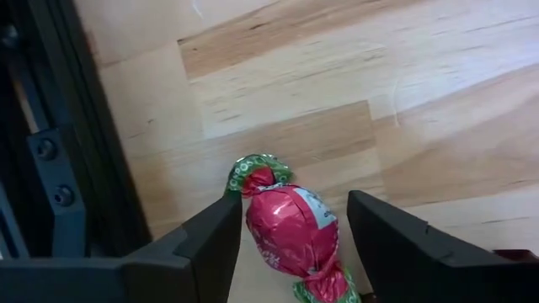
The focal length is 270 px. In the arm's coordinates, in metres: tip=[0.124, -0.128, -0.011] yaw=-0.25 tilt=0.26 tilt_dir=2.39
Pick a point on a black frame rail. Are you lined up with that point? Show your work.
Black frame rail: pixel (50, 168)
Going straight down, the gripper lands at: (297, 201)
Offset right in the image ≈ -0.100 m
Offset up in the image ≈ 0.014 m
Image right, in the arm's axes = (cos(yaw), sin(yaw)) = (cos(-0.25), sin(-0.25)) = (0.969, -0.247)
Image up, in the arm's axes = (-sin(yaw), cos(yaw)) = (0.247, 0.969)
Move = offset right × image right + offset up × image up = -0.100 × (0.969, -0.247) + 0.014 × (0.247, 0.969) = (-0.093, 0.038) m
New position = tip + move = (0.124, -0.128) + (-0.093, 0.038) = (0.031, -0.090) m
Distance to move = √((-0.093)² + 0.038²) = 0.100 m
Lined up (within 0.02 m)? 0.100 ≥ 0.02, so no
